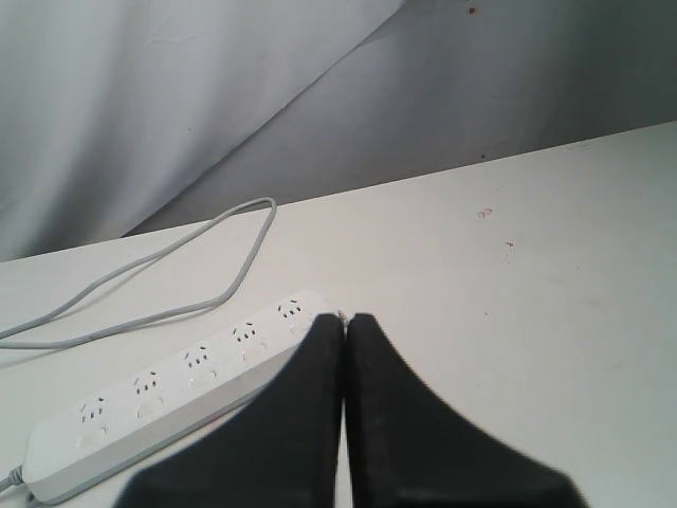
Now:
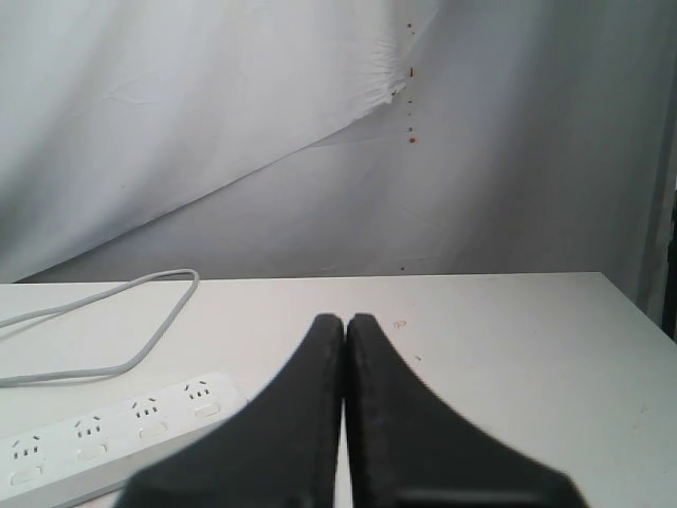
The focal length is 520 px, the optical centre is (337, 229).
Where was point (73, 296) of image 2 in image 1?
[166, 242]
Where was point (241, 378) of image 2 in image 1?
[330, 293]
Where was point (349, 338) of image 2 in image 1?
on the gripper
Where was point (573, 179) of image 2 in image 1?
[673, 12]
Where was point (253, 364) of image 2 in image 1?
[340, 278]
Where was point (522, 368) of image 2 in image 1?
[629, 238]
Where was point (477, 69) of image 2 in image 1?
out of view
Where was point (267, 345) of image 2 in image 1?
[350, 258]
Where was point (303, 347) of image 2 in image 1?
on the gripper
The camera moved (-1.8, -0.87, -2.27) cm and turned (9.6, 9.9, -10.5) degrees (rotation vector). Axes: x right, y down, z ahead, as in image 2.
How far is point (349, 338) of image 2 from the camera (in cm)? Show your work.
Same point in image 1: it moves with the camera, so can't triangulate
Depth ≈ 10.3 cm
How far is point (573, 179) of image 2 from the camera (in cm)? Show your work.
Same point in image 1: (673, 12)
Lens distortion: small
Corrected for the turn = (673, 12) rotated by (-9.6, -9.9, 10.5) degrees = (568, 170)
Shift in y = 170 - 179 = -9 px, too small to triangulate
Depth ≈ 72.5 cm
